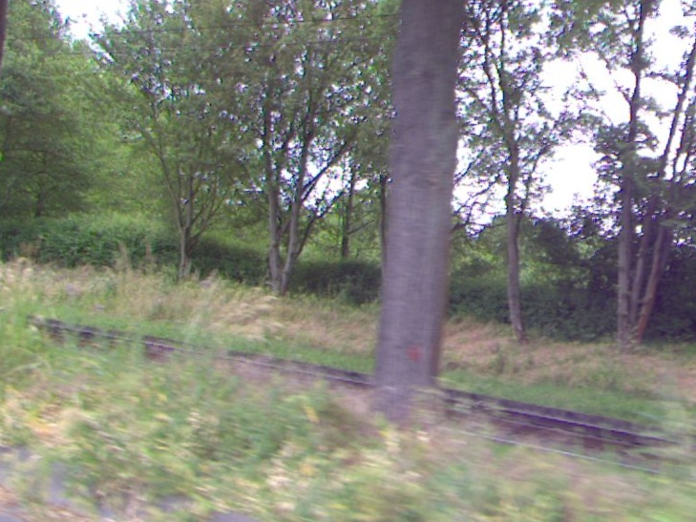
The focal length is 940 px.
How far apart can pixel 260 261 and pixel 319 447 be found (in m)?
26.6

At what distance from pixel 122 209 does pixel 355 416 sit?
36478mm

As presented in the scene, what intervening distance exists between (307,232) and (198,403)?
22.5 m

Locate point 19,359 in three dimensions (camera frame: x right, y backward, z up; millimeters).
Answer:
(-3059, -10039, -937)

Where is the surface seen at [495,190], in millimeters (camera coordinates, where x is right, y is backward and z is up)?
(4290, -27666, 2034)

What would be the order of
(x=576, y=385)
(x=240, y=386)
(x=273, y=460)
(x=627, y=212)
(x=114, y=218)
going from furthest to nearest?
(x=114, y=218) → (x=627, y=212) → (x=576, y=385) → (x=240, y=386) → (x=273, y=460)

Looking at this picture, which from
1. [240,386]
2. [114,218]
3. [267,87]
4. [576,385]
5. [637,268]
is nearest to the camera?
[240,386]

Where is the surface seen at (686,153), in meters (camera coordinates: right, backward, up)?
(8.07, -21.85, 2.58)

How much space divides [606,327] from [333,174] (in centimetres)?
1135

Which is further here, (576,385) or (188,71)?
(188,71)

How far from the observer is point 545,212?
26.9 meters

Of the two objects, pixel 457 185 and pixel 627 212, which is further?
pixel 627 212

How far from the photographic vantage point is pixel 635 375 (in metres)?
18.6

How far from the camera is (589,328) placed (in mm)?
23296

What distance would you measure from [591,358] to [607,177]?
186 inches

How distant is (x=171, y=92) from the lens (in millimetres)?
32621

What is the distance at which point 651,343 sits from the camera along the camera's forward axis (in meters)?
22.2

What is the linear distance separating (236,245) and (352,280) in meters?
6.70

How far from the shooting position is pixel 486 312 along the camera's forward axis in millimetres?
25425

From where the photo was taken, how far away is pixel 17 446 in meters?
6.47

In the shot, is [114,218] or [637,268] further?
[114,218]

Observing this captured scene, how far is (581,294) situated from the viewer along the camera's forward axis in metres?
24.1

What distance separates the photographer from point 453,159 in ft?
25.7
